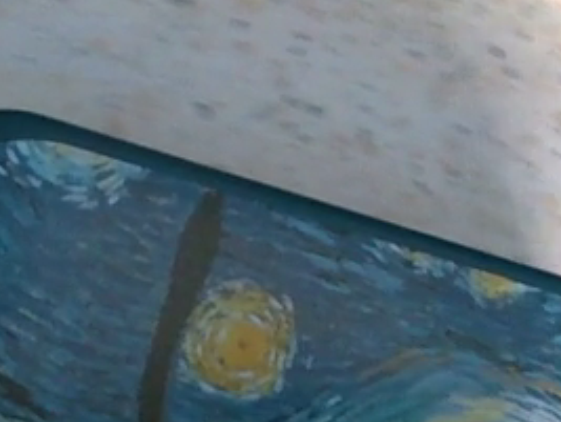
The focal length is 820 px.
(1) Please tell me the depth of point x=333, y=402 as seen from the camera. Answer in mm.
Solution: 96 mm.
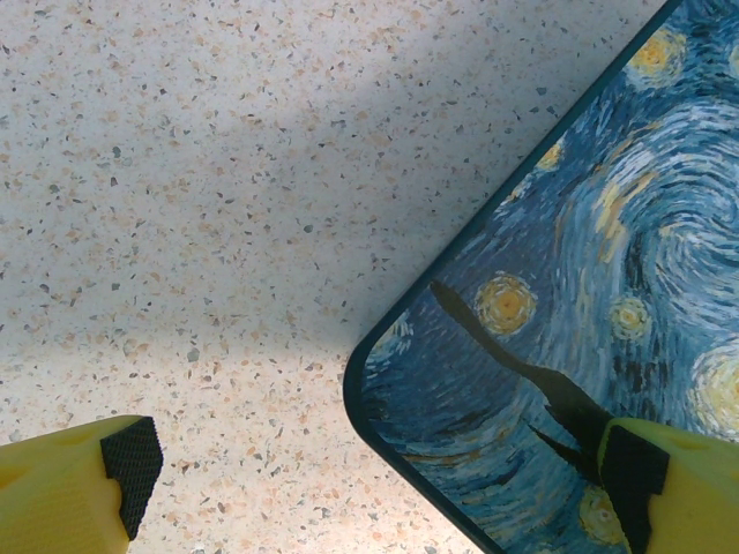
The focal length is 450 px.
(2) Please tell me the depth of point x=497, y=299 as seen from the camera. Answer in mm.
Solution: 94 mm.
